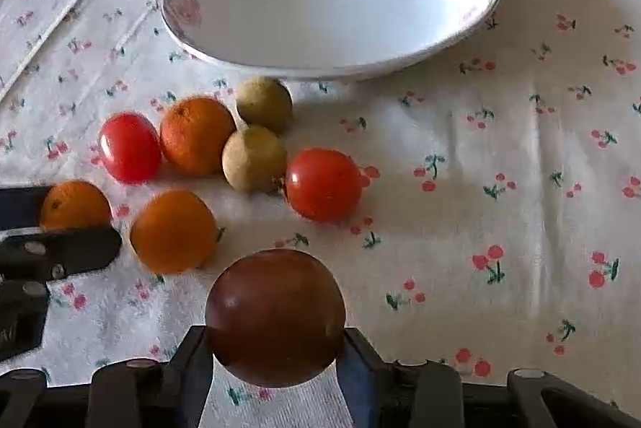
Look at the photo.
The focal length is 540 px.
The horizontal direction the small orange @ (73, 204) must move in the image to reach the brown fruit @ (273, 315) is right.
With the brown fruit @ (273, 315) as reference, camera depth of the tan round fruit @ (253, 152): farther.
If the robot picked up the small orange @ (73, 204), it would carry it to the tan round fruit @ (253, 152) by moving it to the right in the frame.
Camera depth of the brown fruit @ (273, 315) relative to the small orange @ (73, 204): closer.
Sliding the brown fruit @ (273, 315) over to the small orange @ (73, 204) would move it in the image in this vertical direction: up.
